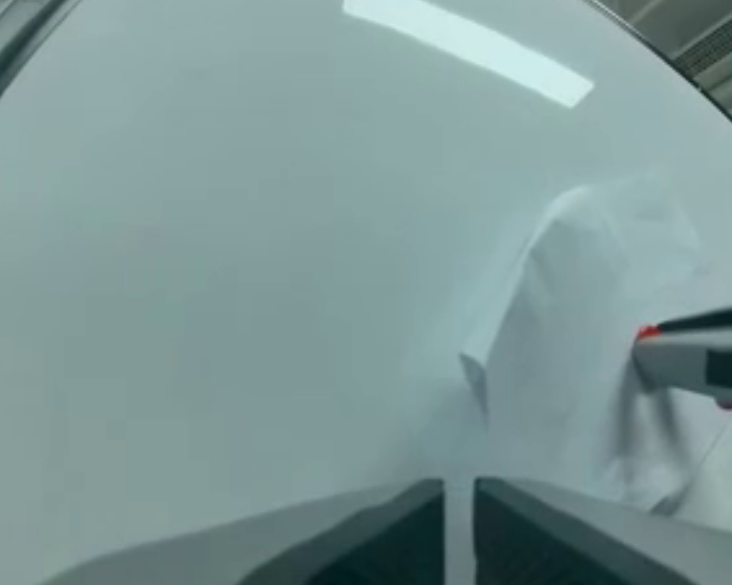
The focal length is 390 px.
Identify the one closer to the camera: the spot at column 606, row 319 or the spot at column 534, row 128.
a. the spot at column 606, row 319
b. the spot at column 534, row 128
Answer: a
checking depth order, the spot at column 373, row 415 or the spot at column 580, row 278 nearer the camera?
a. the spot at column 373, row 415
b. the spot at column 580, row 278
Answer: a
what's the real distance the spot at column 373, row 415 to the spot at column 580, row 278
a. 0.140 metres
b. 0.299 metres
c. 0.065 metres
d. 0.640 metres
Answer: a
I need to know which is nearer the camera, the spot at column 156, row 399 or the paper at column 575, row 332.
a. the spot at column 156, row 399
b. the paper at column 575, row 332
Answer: a
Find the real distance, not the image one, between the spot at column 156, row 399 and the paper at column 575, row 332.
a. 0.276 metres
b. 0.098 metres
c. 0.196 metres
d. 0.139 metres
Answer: c
